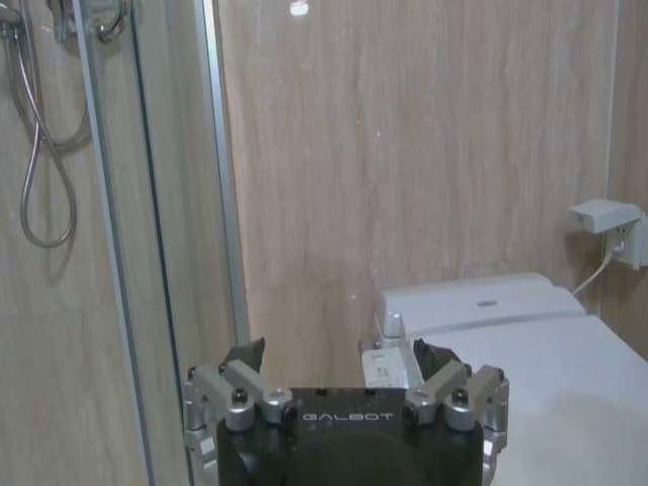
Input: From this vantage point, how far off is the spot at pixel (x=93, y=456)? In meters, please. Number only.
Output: 0.982
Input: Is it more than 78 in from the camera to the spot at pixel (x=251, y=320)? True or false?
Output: False
